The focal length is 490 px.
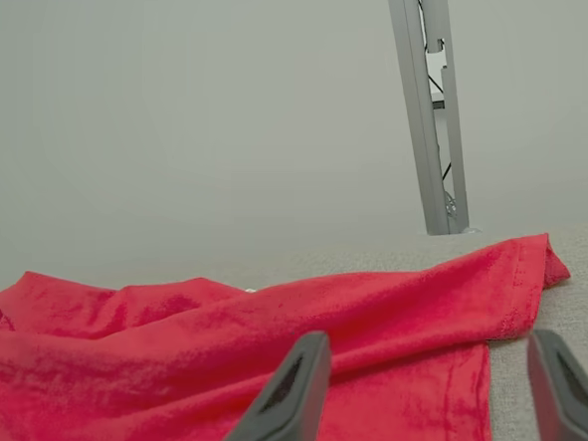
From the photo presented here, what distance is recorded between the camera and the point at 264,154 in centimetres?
75.0

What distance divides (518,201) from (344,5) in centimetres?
34.9

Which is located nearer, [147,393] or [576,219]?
[147,393]

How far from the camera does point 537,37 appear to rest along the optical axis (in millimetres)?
573

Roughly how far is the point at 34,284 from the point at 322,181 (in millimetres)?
460

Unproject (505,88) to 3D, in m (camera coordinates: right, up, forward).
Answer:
(0.271, 0.175, 0.610)

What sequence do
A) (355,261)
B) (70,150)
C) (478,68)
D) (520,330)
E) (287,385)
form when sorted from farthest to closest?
(70,150), (478,68), (355,261), (520,330), (287,385)

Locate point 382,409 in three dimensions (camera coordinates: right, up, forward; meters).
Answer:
(0.041, -0.091, 0.228)

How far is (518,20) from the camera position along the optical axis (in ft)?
1.887

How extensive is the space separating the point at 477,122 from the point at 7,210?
0.769m

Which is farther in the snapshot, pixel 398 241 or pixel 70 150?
pixel 70 150

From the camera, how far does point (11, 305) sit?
325 millimetres

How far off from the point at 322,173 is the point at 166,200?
10.05 inches

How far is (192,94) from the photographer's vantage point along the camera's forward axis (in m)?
0.748

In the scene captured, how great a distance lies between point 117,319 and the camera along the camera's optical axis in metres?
0.314

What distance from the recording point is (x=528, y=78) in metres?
0.595

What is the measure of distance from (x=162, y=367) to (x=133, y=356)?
0.017 meters

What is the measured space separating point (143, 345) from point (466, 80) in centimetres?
52.1

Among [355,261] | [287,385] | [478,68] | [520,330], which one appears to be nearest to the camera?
[287,385]

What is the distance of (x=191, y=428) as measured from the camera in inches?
9.96

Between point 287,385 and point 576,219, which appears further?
point 576,219

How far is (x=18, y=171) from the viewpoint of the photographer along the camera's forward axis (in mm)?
890

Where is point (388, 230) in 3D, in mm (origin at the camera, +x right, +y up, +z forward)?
(140, -15, 736)
